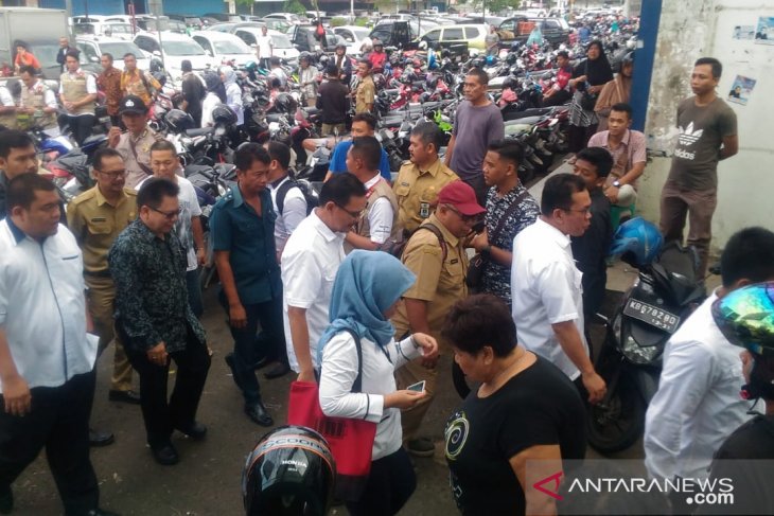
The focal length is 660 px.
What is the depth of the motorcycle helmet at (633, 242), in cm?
385.5
